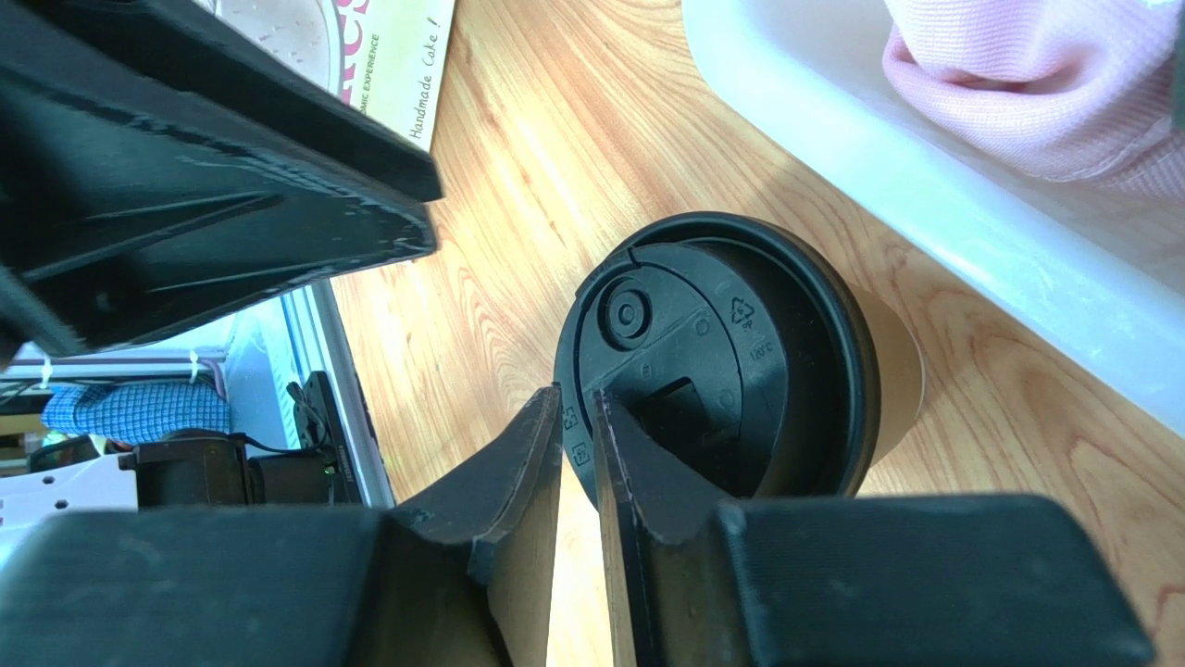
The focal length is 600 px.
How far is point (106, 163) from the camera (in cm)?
11.9
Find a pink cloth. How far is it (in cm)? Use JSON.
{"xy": [1039, 75], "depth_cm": 9.6}
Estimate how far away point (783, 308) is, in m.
0.124
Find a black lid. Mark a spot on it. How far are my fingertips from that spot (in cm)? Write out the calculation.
Where the fingertips would meet: pixel (582, 400), depth ≈ 14.9 cm
Black lid: pixel (717, 330), depth ≈ 12.9 cm
Ahead = object depth - fingertip depth = 12.9 - 14.9 = -2.0 cm
Right of the fingertips ≈ 2.9 cm
Down from the fingertips ≈ -1.7 cm
Distance = √(ahead² + right² + down²) = √((-2.0)² + 2.9² + (-1.7)²) = 3.9 cm
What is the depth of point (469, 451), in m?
0.381
